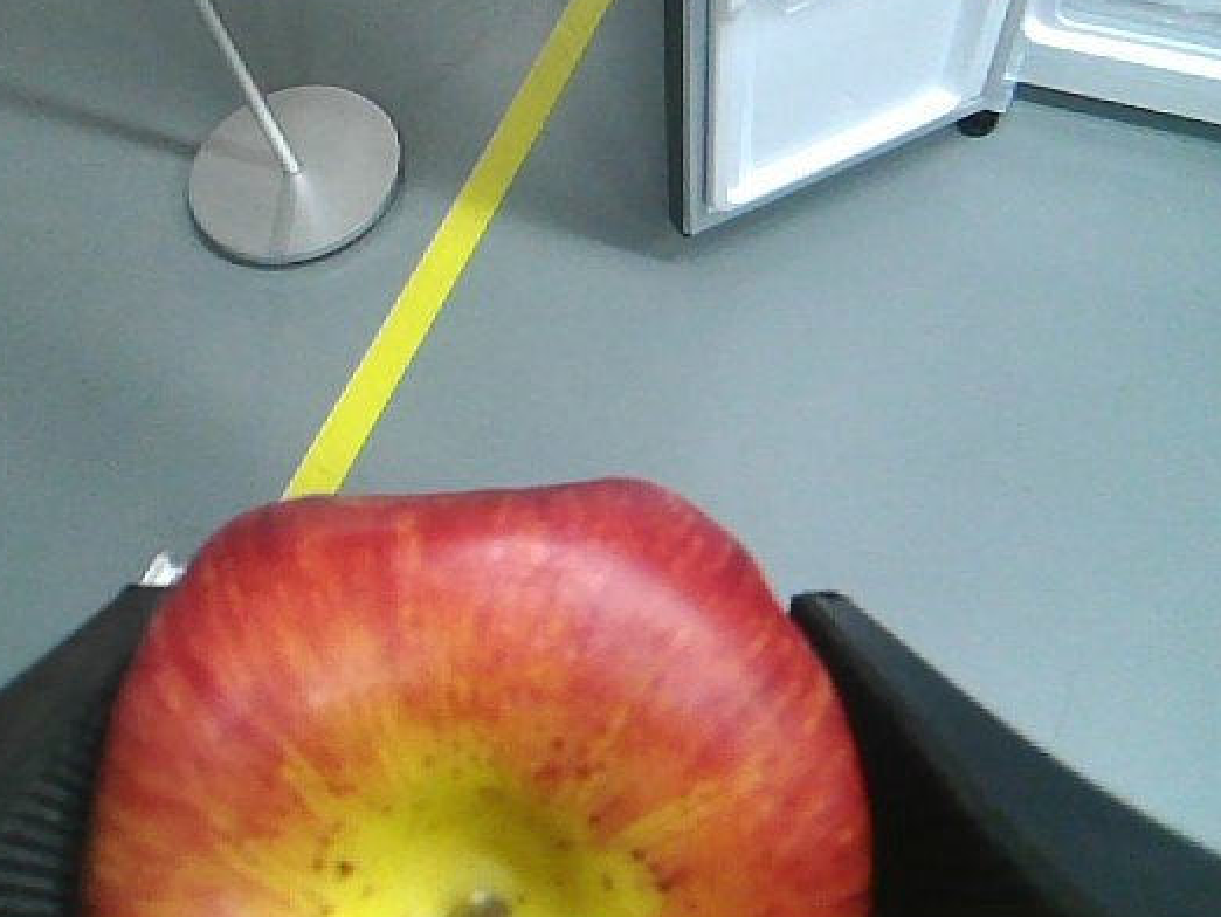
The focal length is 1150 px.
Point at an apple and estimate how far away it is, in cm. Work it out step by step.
Pixel: (476, 735)
Endpoints: (108, 731), (847, 731)
Apparent size = 847 - 108 = 739 px
Real size: about 6.1 cm
Depth = focal length * real size / apparent size = 1150 * 6.1 / 739 = 9.5 cm
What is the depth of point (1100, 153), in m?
1.329
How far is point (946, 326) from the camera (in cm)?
125.0
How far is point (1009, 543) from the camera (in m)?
1.123
